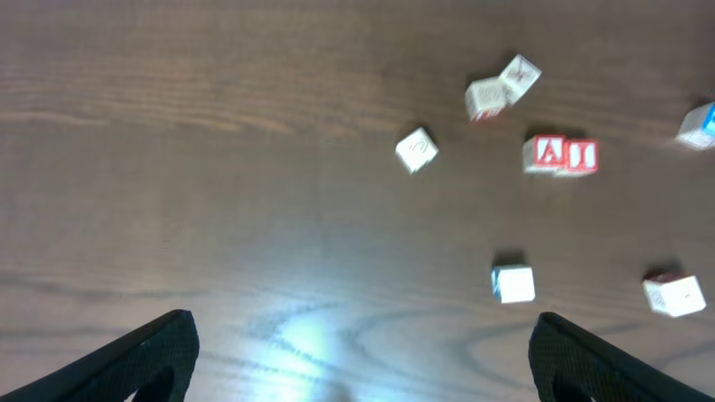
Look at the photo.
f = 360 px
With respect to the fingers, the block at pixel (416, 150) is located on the right.
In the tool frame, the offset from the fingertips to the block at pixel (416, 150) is 56 mm right, 41 mm down and 276 mm forward.
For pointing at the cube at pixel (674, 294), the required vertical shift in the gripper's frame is down.
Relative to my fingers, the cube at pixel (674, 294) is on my right.
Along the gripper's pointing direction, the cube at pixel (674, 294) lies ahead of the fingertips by 194 mm.
